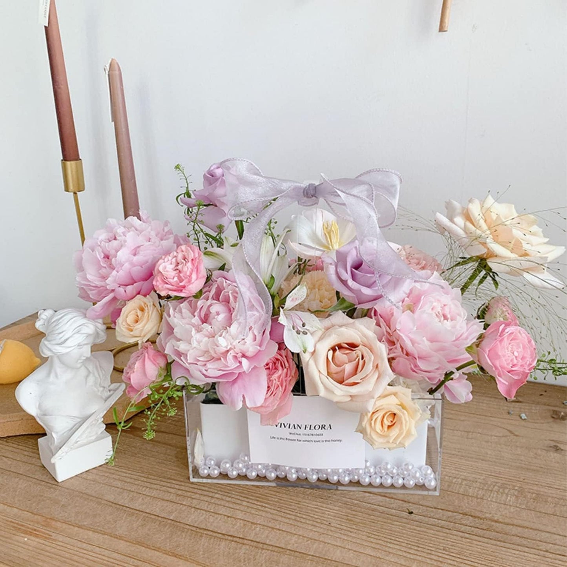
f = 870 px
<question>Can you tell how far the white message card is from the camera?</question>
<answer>I'd say 70.0 cm.</answer>
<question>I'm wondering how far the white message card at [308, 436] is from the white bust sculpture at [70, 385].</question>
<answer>It comes to 20.8 cm.</answer>
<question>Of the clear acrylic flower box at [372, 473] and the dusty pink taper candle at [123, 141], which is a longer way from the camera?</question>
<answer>The dusty pink taper candle is the more distant one.</answer>
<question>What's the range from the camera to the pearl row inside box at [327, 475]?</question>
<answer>It's 71.8 cm away.</answer>
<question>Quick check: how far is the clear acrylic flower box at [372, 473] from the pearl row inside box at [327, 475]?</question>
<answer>Close to 3.7 cm.</answer>
